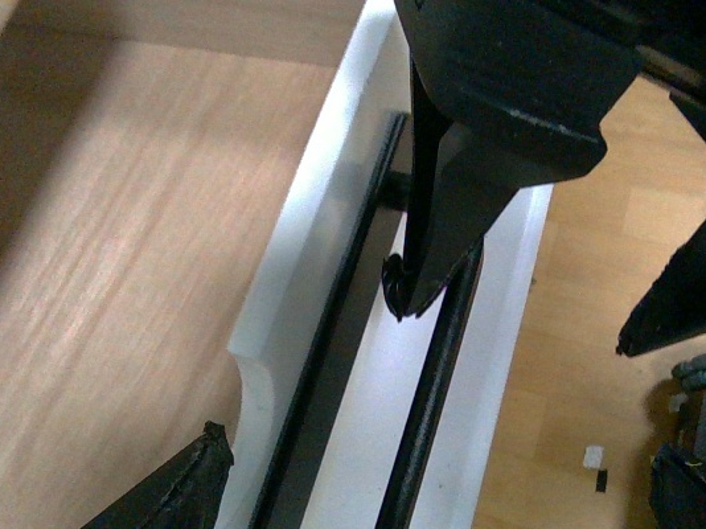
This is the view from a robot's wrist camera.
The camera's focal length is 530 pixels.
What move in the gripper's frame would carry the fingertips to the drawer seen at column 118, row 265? Move 5.4in to the left, 1.3in down and 6.2in forward.
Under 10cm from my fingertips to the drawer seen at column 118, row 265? No.
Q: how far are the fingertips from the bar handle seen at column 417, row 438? The bar handle seen at column 417, row 438 is 1.1in away.
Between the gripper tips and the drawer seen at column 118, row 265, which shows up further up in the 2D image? The drawer seen at column 118, row 265 is further up in the 2D image.
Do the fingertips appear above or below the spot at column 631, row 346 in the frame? The fingertips appear below the spot at column 631, row 346 in the frame.
